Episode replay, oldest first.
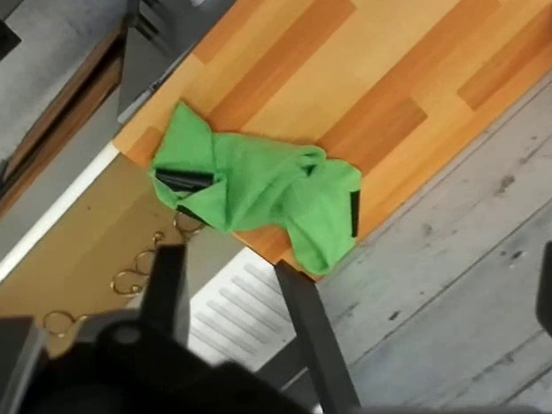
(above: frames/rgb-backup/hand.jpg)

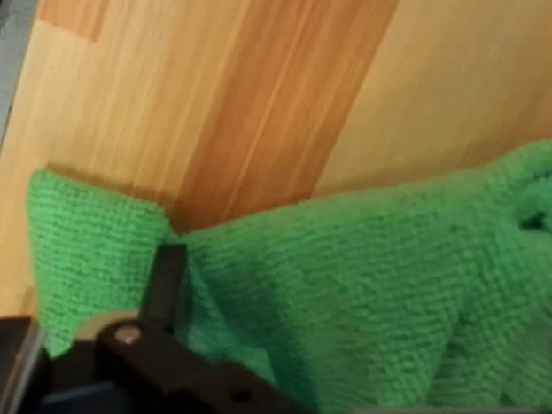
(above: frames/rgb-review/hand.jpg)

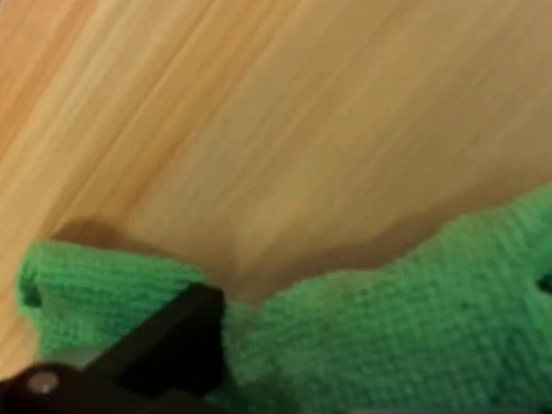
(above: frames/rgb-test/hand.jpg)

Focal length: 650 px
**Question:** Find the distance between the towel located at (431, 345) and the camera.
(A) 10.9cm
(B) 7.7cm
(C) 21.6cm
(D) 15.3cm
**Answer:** (A) 10.9cm

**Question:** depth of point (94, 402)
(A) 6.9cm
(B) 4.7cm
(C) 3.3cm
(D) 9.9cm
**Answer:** (D) 9.9cm

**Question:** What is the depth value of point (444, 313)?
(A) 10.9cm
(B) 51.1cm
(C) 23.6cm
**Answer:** (A) 10.9cm

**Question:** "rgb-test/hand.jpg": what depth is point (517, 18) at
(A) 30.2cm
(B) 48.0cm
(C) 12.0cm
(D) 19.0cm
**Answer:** (C) 12.0cm

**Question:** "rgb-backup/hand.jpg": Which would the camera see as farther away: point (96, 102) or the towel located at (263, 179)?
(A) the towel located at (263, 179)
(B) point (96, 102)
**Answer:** (B) point (96, 102)

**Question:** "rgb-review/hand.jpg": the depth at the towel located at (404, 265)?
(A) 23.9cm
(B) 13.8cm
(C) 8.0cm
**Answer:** (B) 13.8cm

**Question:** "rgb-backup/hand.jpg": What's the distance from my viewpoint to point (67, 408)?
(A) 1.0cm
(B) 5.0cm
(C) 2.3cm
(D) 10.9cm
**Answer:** (D) 10.9cm

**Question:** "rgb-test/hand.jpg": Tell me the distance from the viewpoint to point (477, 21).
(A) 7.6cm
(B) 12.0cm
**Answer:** (B) 12.0cm

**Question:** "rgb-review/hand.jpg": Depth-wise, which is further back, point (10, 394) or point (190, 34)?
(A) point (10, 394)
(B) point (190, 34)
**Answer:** (B) point (190, 34)

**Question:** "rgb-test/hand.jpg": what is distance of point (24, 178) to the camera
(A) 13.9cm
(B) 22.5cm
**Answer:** (A) 13.9cm

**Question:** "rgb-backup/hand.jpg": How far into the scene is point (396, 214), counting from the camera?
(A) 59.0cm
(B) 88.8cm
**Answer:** (A) 59.0cm

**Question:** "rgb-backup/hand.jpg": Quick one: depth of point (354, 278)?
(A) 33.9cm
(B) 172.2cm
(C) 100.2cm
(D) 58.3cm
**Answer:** (D) 58.3cm

